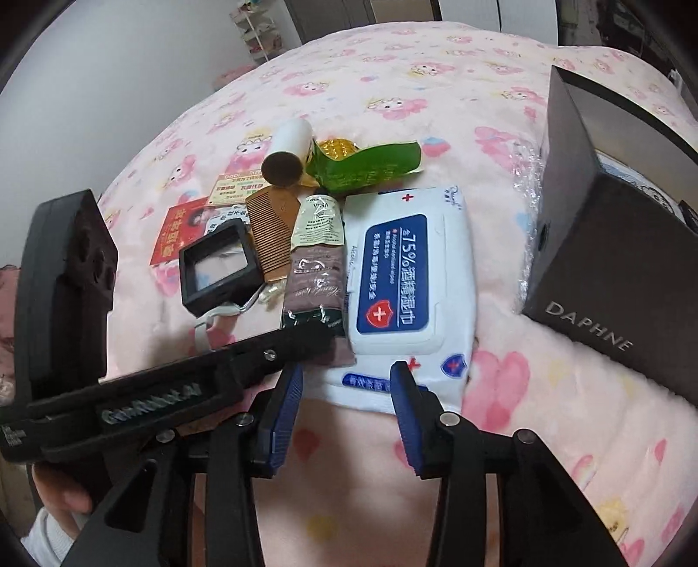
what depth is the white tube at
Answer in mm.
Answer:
217 millimeters.
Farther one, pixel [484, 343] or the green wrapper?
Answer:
The green wrapper.
